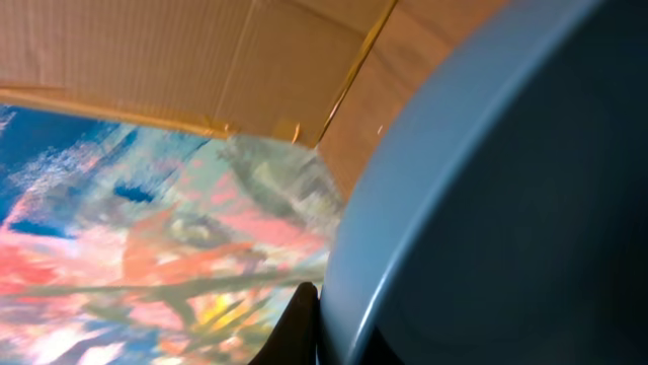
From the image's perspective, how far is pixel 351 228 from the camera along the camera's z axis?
0.08m

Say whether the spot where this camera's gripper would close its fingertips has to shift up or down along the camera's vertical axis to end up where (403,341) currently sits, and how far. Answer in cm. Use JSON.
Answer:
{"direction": "down", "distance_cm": 2.4}

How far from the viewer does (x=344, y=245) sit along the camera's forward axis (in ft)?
0.25

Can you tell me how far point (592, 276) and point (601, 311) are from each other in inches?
0.80

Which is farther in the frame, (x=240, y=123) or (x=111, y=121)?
(x=240, y=123)

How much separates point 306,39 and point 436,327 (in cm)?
41.3

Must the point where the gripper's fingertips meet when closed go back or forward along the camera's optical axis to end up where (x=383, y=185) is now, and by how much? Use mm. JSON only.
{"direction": "back", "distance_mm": 23}

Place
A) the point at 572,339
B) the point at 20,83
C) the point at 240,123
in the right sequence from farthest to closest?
the point at 240,123
the point at 20,83
the point at 572,339

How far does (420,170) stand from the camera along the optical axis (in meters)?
0.06

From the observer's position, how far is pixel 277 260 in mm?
845

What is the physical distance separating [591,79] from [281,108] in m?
0.44

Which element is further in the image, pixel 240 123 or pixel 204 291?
pixel 204 291

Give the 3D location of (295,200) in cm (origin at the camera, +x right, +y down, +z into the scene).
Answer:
(-6.6, 3.7, 70.0)

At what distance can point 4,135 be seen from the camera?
1.347 ft

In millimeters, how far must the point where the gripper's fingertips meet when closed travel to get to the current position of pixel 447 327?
67

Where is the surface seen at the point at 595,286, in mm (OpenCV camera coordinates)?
(129, 49, 155)

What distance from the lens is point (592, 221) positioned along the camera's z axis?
142mm

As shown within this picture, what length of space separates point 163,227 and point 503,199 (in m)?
0.63

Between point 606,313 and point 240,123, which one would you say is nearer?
point 606,313

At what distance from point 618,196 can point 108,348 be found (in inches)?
43.07

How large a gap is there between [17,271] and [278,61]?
0.59 metres

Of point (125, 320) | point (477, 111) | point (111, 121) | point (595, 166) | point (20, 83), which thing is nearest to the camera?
point (477, 111)

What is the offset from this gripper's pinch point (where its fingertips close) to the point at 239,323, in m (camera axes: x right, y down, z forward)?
(-0.273, 0.409, 0.935)

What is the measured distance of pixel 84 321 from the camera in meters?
0.74

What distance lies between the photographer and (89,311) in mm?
722

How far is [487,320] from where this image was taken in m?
0.14

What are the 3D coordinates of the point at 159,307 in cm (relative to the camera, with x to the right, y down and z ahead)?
(-41.3, 30.8, 80.7)
